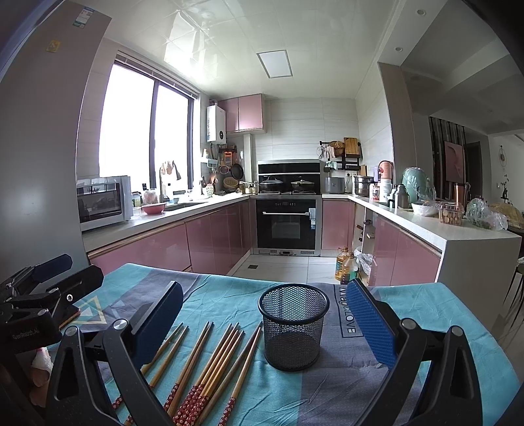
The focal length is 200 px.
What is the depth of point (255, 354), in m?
0.254
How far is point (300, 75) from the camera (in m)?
1.911
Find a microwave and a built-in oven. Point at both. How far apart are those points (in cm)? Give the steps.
Microwave: at (104, 200), depth ≈ 76.6 cm
Built-in oven: at (288, 221), depth ≈ 250.2 cm
Difference across the image ≈ 110.2 cm
Depth difference = 250.2 - 76.6 = 173.6 cm
Distance = sqrt(difference across the image^2 + depth difference^2) = sqrt(110.2^2 + 173.6^2) = 205.6 cm
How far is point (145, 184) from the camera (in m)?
1.472
